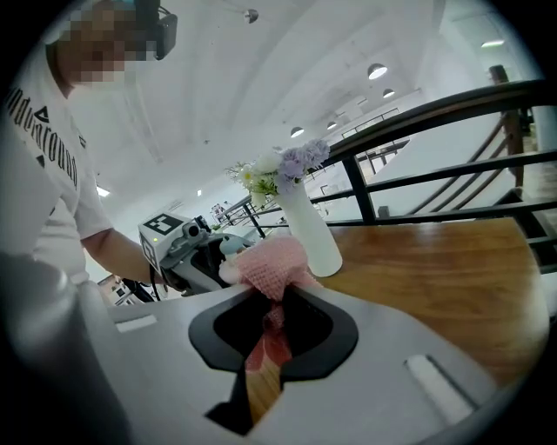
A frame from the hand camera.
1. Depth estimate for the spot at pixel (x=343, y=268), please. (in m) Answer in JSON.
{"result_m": 0.32}
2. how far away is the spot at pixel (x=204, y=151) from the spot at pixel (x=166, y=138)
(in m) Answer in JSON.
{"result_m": 1.32}
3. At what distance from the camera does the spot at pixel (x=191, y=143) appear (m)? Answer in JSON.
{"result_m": 3.46}
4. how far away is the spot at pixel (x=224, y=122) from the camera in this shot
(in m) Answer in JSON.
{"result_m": 3.58}
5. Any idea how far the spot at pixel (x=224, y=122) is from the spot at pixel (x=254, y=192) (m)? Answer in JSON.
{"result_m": 4.83}
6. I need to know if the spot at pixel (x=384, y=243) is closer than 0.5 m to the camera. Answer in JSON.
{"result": true}
